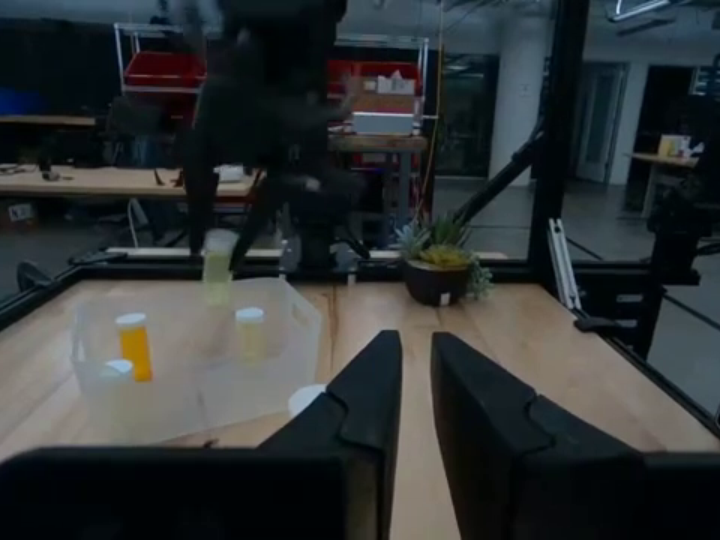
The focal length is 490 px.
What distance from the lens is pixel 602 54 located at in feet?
16.606

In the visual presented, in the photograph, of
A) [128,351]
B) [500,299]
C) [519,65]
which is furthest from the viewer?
[519,65]

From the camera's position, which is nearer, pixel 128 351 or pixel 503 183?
pixel 128 351

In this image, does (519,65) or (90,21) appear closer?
(90,21)

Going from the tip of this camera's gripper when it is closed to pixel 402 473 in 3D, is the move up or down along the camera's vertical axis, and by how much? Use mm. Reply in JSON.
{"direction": "down", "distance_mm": 131}

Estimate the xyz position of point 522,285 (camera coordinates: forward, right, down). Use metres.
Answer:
(0.778, 0.264, 0.026)

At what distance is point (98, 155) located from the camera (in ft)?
10.340

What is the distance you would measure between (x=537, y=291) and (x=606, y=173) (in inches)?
210.22

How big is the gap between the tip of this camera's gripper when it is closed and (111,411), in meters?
0.339

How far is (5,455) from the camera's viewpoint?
0.369 meters

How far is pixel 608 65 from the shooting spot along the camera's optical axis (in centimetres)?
509.5

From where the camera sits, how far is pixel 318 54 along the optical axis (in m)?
0.356

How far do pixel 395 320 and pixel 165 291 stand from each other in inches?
13.50

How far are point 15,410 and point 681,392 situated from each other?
24.38 inches

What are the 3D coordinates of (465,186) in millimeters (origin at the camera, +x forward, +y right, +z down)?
(5110, 1123, -879)

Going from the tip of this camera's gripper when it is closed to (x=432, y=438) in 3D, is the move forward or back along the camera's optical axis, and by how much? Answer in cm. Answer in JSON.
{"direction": "forward", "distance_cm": 28.9}

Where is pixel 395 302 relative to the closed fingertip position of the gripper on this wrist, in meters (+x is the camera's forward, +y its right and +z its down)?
(0.587, 0.037, 0.026)

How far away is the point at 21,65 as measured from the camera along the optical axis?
425.0 cm

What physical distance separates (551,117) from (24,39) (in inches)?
198.63

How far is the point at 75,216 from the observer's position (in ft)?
13.566

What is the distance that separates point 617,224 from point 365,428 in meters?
5.220

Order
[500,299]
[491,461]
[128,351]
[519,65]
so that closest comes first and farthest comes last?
[491,461]
[128,351]
[500,299]
[519,65]

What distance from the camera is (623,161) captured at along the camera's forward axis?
17.444 feet

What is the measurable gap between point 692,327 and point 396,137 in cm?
203.9

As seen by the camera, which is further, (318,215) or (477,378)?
(318,215)

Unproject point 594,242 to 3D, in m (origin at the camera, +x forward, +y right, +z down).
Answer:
(4.020, 1.986, -0.234)

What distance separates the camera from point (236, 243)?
1.251 ft
